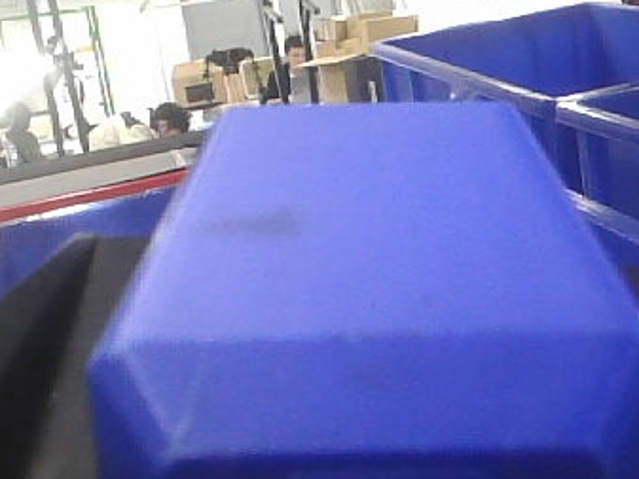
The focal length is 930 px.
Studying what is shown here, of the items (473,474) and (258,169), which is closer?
(473,474)

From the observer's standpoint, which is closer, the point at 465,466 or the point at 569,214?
the point at 465,466

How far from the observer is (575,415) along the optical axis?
0.067m

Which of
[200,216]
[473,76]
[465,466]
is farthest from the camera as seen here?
[473,76]

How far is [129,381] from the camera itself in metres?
0.071

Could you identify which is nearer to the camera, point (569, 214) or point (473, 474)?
point (473, 474)

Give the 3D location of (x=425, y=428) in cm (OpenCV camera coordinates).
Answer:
(0.7, 1.3, 6.8)

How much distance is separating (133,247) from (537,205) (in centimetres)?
4.7

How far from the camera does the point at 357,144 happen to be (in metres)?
0.108

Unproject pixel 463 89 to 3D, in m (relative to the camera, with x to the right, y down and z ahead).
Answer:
(0.146, -0.151, 0.939)

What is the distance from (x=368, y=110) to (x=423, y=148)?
0.047 feet

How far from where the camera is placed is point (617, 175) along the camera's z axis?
71.1cm

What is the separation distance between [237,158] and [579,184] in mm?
702

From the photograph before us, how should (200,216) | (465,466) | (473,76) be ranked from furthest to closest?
1. (473,76)
2. (200,216)
3. (465,466)

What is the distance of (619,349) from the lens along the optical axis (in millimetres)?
71

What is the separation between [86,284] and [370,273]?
0.133 ft

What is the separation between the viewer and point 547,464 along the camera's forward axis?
0.066 m

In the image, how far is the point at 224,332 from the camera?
0.243 feet

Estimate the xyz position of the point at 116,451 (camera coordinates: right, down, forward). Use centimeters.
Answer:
(-1.5, 1.5, 7.3)

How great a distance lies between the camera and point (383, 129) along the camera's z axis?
11.2 centimetres

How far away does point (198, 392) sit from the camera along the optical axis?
0.230 ft

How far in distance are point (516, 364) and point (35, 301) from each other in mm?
52
